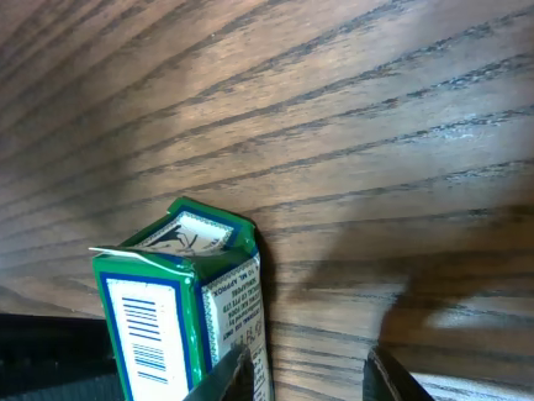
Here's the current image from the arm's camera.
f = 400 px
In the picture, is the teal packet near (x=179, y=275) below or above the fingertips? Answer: In the picture, the teal packet near (x=179, y=275) is above the fingertips.
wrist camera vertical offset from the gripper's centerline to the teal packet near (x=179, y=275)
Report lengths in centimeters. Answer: For the arm to point straight at the teal packet near (x=179, y=275), its up/down shift in the gripper's own frame is 2.8 cm up.
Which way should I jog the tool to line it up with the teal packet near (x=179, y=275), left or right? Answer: With respect to the fingers, the teal packet near (x=179, y=275) is located on the left.
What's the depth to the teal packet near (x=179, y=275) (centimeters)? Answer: Looking through the camera, the teal packet near (x=179, y=275) is about 8.0 cm away.
